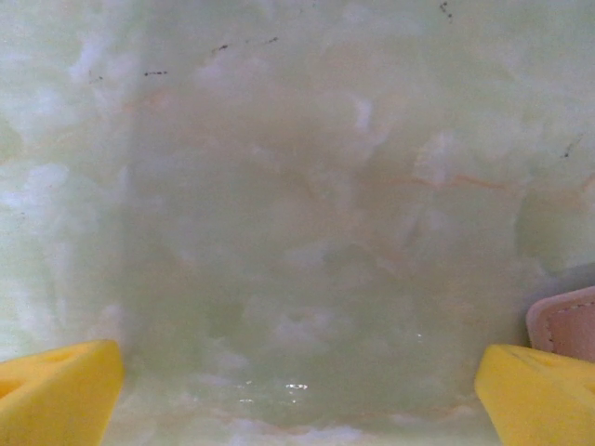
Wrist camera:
Guess how far pixel (x=457, y=243) is from the lens. Write numbers in words.

Nine centimetres

Estimate how far from the lens pixel (x=385, y=245) is. Write numbers in words.

Nine centimetres

Distance of pixel (x=113, y=135) from camera < 20 centimetres? True or false?

True

Estimate the true distance between pixel (x=295, y=124) and pixel (x=290, y=242). Write numbers in words.

Three centimetres

Estimate the camera's range to pixel (x=290, y=242). Write numbers in words.

Nine centimetres

What distance separates pixel (x=551, y=157) from the camera? Write numbers in words.

Eight centimetres

